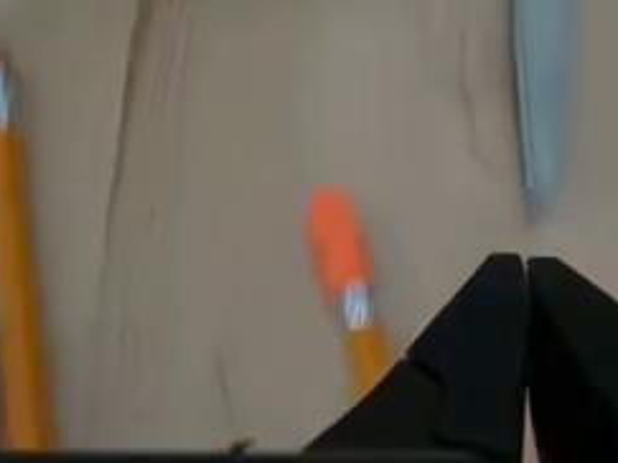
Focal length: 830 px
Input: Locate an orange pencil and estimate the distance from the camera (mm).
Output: (349, 301), 171 millimetres
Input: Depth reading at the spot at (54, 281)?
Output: 179 millimetres
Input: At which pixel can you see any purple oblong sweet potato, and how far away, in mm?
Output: I don't see the purple oblong sweet potato anywhere in the frame.
